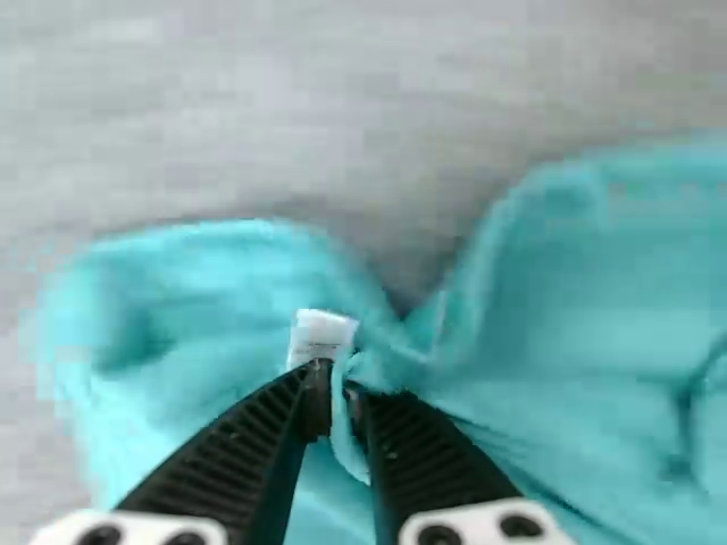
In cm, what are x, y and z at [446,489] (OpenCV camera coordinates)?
(1.5, 3.5, 8.3)

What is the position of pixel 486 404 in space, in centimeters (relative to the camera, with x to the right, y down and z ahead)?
(3.1, 3.2, 12.1)

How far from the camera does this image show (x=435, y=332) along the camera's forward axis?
11.4 centimetres

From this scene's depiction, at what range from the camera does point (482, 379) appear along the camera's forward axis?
4.71 inches

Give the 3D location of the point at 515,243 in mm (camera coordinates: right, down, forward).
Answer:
(33, -5, 106)

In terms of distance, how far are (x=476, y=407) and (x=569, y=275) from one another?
3.7 centimetres

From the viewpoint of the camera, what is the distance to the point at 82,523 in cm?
7.2

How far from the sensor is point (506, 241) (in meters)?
0.106

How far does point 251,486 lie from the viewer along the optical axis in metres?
0.083

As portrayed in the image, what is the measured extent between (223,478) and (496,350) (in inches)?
2.54

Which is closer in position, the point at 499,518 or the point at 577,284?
the point at 499,518

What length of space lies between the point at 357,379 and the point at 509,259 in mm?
42

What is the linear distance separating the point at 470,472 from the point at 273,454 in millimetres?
34

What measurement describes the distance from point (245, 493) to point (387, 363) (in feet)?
0.147

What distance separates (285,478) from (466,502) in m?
0.034

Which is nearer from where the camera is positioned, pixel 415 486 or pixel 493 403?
pixel 415 486

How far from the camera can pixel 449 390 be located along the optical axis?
4.73 inches

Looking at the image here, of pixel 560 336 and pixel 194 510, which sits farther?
pixel 560 336

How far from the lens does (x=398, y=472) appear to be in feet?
0.283

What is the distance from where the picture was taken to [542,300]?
0.366 feet

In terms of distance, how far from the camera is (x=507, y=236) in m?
0.105
